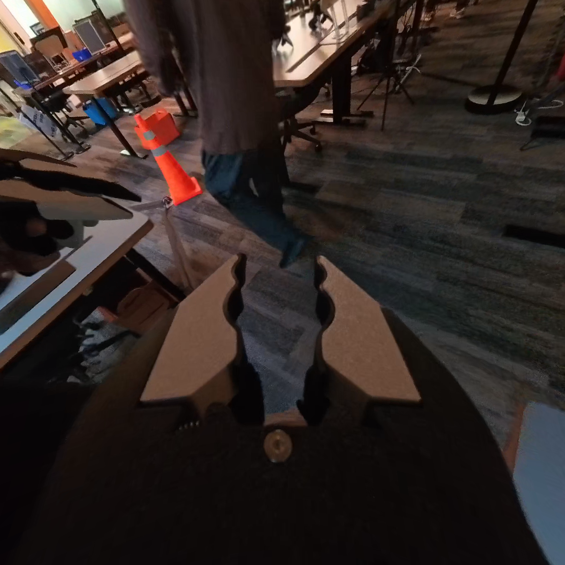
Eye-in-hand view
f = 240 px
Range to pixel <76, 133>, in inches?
~163.8 inches
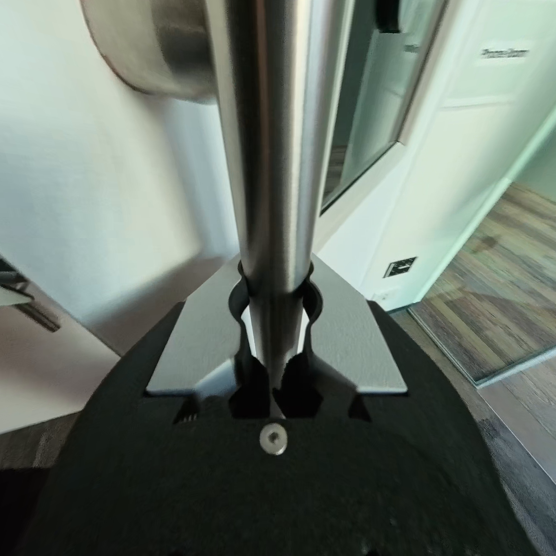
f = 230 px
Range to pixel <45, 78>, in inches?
~2.5 inches
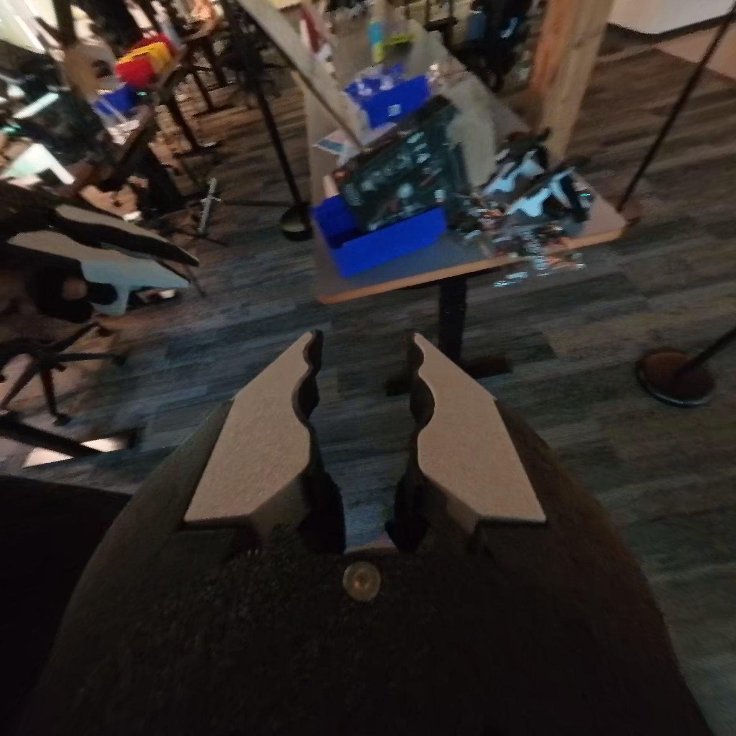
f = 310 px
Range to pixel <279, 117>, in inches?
~140.9 inches
